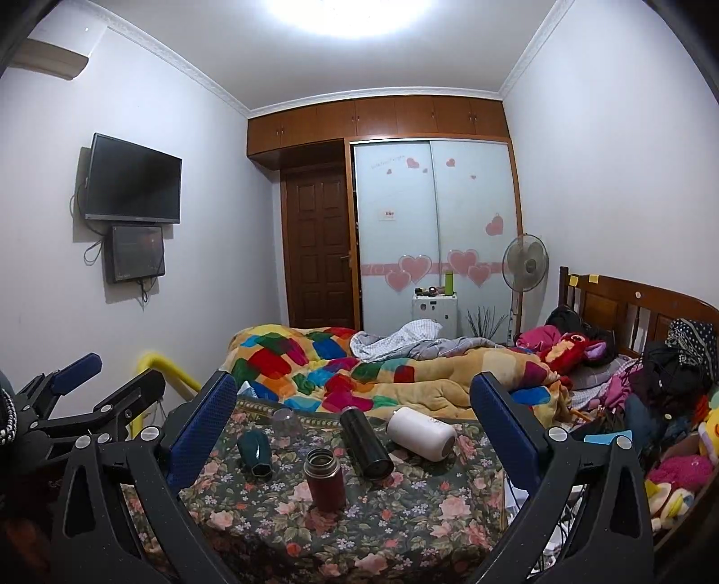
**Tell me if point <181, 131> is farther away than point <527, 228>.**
no

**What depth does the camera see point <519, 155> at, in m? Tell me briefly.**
Looks like 1.88 metres.

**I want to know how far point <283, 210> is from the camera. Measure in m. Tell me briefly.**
Around 3.07 metres.

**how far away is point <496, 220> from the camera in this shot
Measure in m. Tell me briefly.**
2.15 metres.

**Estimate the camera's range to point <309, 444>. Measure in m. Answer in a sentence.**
It's 0.57 metres away.

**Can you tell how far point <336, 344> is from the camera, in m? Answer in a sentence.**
I'd say 1.34 metres.

